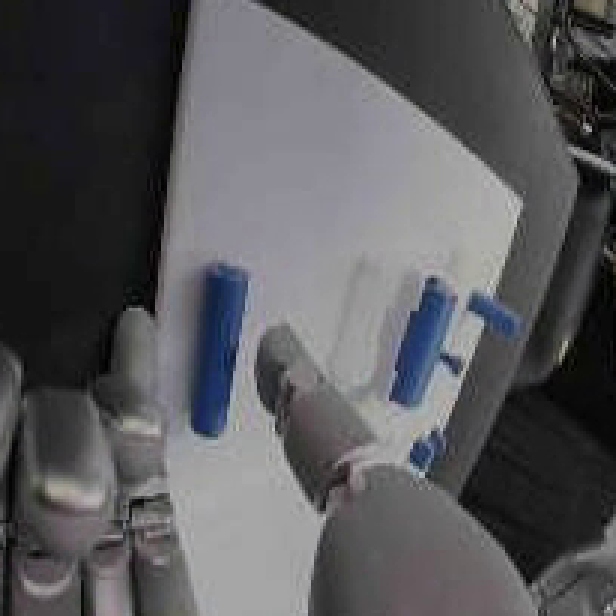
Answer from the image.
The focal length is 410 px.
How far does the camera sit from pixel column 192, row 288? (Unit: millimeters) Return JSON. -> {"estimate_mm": 132}
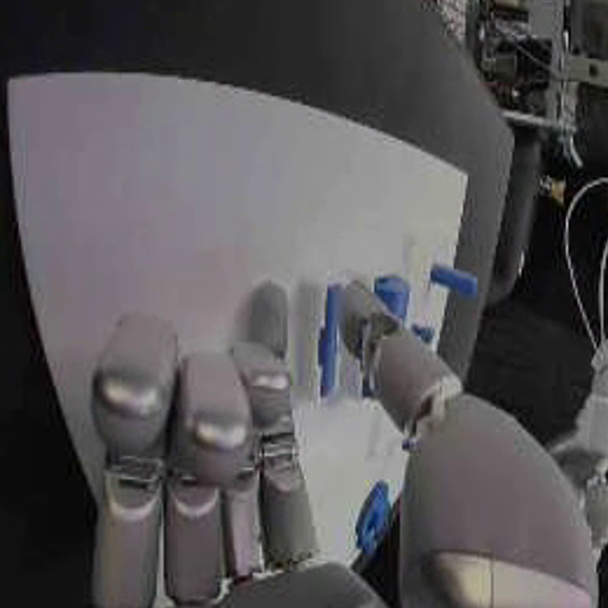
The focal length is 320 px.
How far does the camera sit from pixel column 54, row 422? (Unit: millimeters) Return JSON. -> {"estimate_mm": 78}
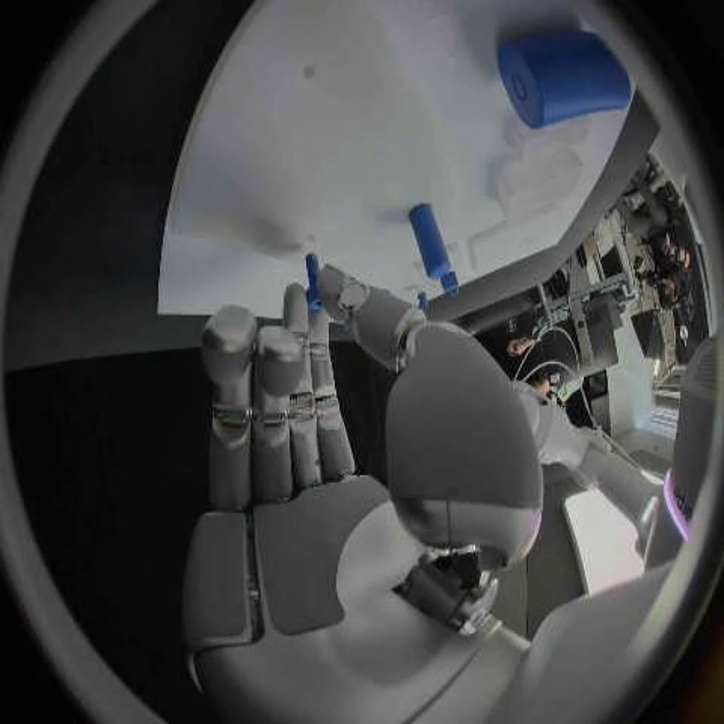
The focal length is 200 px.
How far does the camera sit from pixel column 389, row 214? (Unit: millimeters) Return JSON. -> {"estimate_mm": 129}
